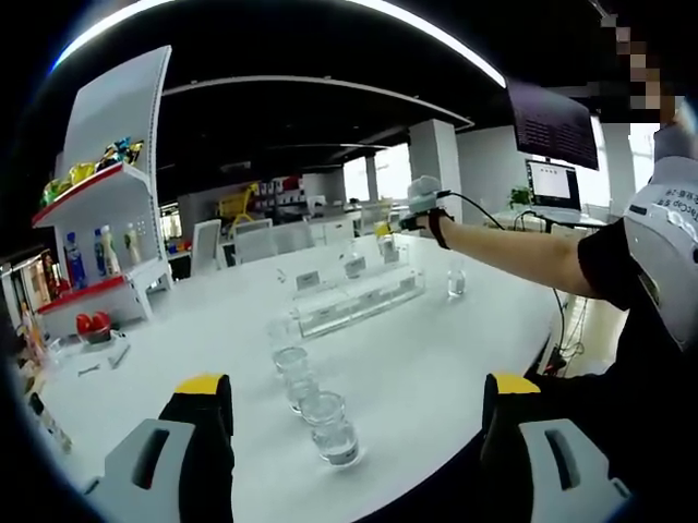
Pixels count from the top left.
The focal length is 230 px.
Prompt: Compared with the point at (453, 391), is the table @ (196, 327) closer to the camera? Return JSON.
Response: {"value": false}

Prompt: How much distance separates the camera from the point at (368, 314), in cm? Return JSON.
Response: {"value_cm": 50.1}

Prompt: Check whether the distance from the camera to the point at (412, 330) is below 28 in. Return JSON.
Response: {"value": true}

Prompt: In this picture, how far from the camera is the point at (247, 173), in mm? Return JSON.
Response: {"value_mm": 4967}

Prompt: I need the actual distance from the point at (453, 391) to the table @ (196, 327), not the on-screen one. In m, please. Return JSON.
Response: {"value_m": 0.596}

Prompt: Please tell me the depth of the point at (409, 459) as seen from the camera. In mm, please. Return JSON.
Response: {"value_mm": 176}

